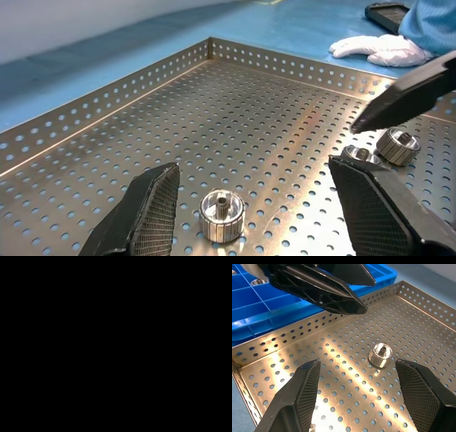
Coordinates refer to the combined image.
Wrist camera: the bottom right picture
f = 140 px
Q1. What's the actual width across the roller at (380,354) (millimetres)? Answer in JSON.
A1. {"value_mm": 34}

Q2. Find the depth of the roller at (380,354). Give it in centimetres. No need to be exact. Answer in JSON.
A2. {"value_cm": 22}

